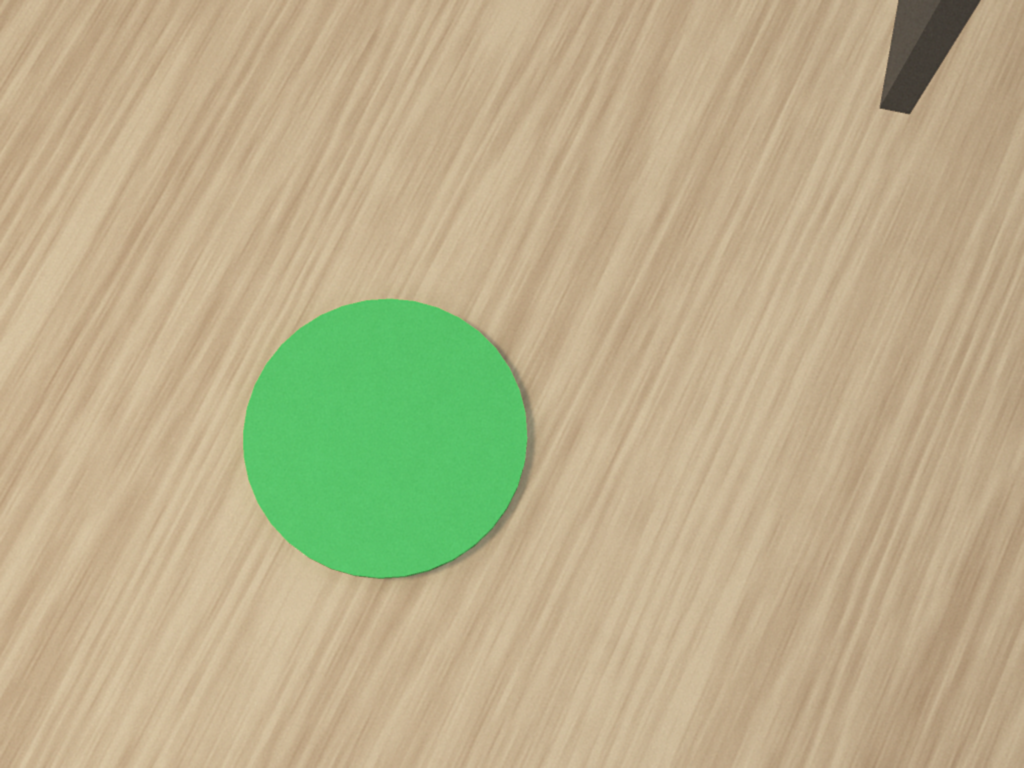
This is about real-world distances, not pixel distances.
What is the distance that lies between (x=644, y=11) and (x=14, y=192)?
0.215 meters

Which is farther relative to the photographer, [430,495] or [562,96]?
[562,96]

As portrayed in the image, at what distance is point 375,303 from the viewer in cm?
45.8

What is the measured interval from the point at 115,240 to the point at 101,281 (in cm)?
1.4

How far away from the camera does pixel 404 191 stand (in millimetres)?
472

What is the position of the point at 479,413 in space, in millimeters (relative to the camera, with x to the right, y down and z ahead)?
(-10, 9, 450)

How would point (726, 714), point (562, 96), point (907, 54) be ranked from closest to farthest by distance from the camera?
point (907, 54)
point (726, 714)
point (562, 96)

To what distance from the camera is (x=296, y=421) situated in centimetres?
45.0

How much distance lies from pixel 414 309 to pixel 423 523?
0.068m

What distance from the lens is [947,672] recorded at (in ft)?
1.425

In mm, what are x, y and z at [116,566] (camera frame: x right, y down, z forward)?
(-120, 56, 444)

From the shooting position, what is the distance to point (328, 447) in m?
0.448

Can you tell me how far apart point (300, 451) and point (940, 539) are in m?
0.197

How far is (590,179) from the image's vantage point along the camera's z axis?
472 millimetres

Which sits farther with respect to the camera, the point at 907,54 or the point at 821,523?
the point at 821,523

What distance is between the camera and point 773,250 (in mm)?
466

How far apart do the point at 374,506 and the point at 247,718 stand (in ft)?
0.239

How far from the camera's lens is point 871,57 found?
48.2cm

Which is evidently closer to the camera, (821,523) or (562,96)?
(821,523)

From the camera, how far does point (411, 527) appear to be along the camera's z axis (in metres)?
0.442

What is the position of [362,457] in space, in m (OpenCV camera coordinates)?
(-0.046, 0.023, 0.447)

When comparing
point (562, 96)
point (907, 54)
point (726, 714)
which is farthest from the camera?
point (562, 96)

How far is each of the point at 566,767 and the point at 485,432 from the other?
0.103 m
